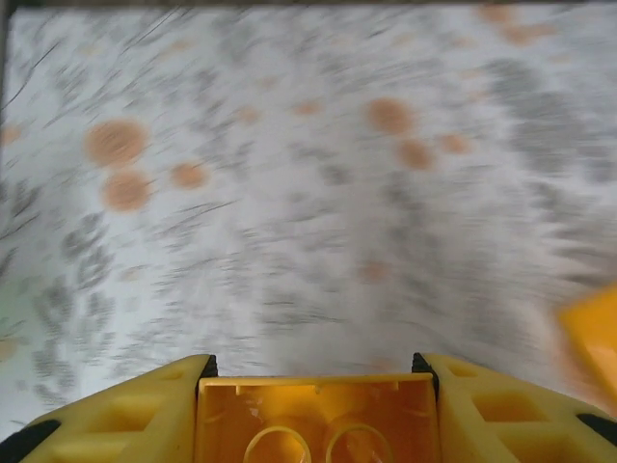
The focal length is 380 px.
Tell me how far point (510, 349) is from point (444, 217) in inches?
3.69

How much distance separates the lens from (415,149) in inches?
11.43

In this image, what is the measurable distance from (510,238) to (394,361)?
0.418 feet

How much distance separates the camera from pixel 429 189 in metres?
0.274

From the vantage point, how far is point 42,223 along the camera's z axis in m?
0.216

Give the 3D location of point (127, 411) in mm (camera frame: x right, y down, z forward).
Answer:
(-35, 34, 70)

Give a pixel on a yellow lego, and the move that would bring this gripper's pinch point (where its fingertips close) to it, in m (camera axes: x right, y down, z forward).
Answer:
[316,424], offset (0.000, 0.003, -0.018)

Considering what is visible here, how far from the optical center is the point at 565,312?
0.687 ft

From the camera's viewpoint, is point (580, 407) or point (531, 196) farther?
point (531, 196)

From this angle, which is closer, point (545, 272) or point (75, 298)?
point (75, 298)

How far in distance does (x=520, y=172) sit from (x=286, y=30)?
0.233 meters

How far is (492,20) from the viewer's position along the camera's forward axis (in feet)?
1.301

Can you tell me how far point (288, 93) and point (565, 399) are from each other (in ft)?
0.907

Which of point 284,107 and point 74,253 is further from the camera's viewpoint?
point 284,107

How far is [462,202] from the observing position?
0.273 m

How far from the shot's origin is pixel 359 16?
0.361 m

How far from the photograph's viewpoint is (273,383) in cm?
7.5

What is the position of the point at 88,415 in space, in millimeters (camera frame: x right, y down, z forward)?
(-38, 32, 64)
